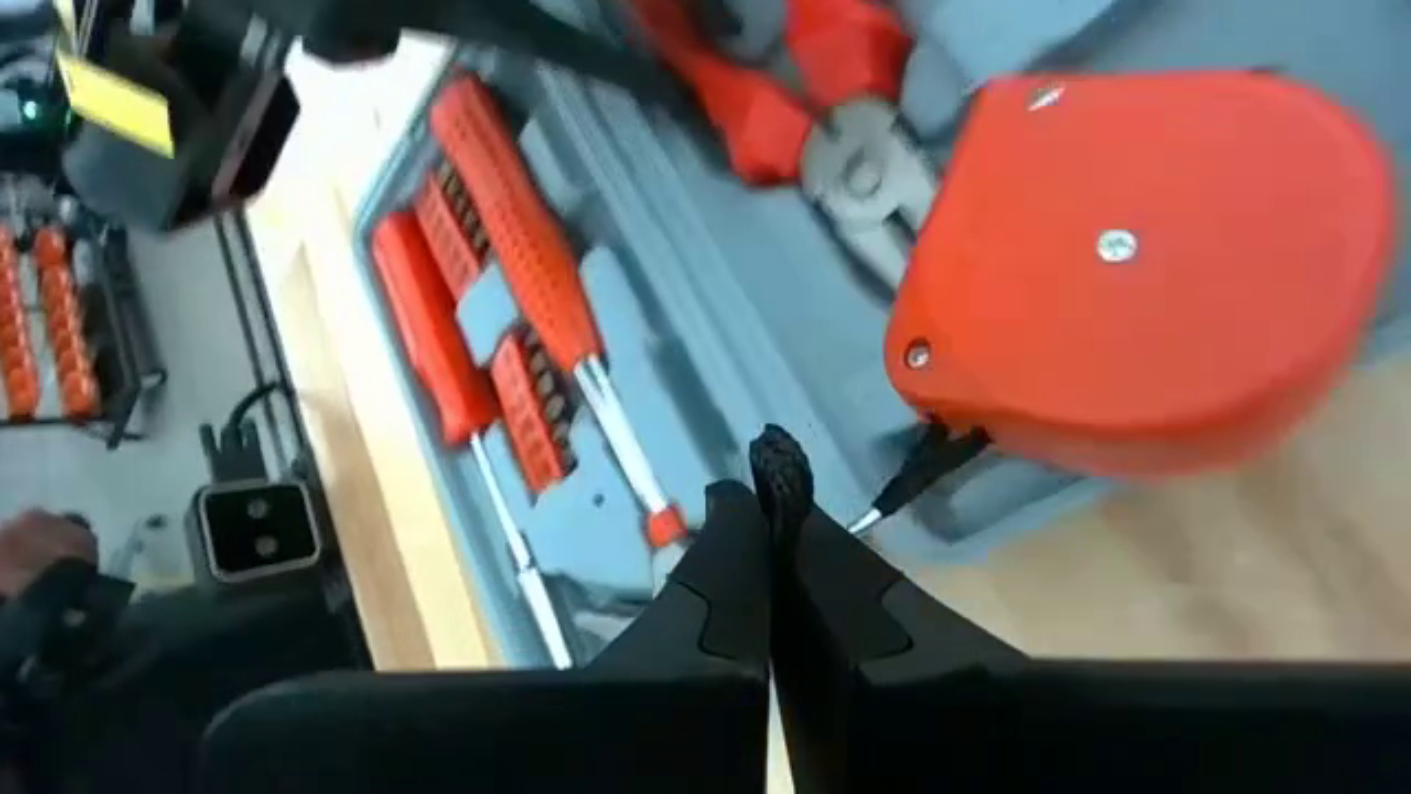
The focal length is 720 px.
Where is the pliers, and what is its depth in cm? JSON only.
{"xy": [830, 142], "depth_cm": 14.7}
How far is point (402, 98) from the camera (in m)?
0.285
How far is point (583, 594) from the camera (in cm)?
20.7
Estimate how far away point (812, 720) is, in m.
0.077
